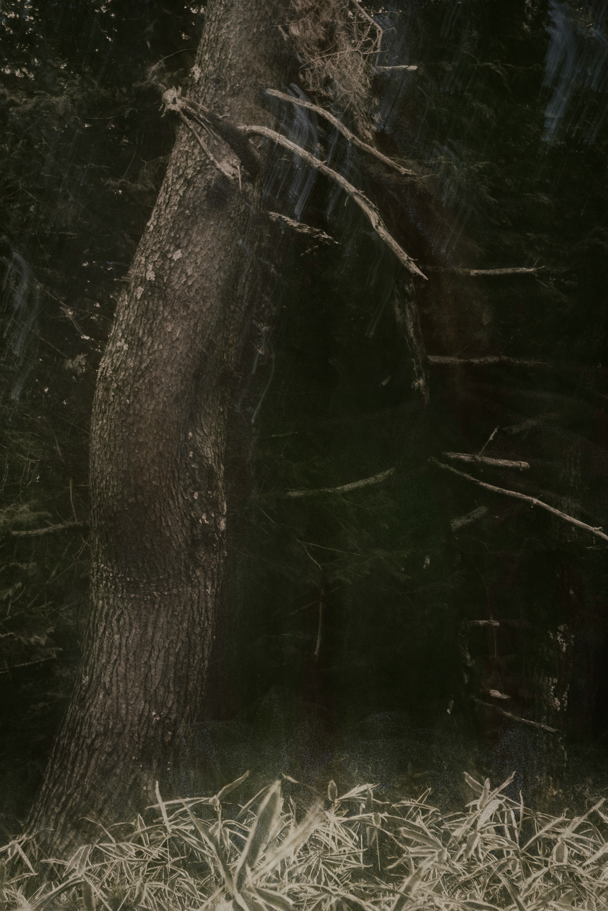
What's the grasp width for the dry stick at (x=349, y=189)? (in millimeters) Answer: That'd be about 25 millimeters.
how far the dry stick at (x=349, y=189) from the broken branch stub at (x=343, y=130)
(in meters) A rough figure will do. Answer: They're about 0.19 meters apart.
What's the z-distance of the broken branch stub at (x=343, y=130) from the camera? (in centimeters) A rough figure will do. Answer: The broken branch stub at (x=343, y=130) sits about 189 centimeters away.
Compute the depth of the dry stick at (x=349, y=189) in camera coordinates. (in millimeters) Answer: Depth: 1854 millimeters.
